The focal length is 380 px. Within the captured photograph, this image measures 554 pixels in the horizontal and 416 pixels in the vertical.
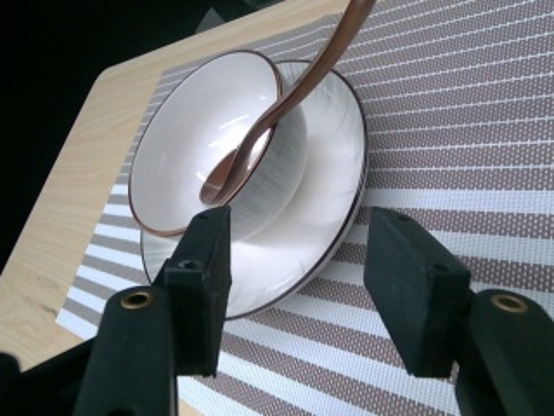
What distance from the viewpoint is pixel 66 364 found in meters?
0.064

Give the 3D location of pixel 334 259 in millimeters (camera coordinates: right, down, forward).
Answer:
(33, 29, 216)

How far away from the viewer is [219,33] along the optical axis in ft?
1.324

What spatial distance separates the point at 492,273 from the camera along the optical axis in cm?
16.9

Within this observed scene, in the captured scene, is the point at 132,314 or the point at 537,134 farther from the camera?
the point at 537,134

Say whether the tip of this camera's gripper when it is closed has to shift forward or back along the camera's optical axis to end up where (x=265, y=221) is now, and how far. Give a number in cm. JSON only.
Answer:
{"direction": "forward", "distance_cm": 8.7}

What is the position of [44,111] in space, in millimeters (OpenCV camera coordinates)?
(-625, -258, 979)

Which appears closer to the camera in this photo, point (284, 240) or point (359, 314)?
point (359, 314)

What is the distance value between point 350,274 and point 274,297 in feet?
0.145

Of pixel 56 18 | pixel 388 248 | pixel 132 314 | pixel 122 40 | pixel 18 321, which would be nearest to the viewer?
pixel 132 314

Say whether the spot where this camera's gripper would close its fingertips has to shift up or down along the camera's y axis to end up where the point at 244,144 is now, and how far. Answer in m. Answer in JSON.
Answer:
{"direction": "up", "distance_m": 0.038}

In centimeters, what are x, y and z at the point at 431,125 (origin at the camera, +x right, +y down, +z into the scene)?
(8.7, -4.6, 21.5)

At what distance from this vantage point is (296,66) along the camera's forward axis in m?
0.255

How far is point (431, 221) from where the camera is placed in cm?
19.3

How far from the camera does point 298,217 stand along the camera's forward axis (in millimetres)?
232

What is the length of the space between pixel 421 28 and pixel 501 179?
122 millimetres

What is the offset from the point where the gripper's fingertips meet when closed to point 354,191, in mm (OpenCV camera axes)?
(38, -18, 98)

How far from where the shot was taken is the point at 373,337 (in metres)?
0.187

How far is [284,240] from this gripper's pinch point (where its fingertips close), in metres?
0.119

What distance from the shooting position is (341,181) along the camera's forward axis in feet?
0.729

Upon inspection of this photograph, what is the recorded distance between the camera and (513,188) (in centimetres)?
17.9

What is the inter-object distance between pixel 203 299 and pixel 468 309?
51mm

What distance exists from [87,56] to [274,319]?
1.151m

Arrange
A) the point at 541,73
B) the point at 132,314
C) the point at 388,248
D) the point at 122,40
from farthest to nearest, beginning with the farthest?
the point at 122,40, the point at 541,73, the point at 388,248, the point at 132,314

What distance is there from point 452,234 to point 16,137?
1064mm

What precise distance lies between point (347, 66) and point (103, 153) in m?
0.322

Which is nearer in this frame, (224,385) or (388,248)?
(388,248)
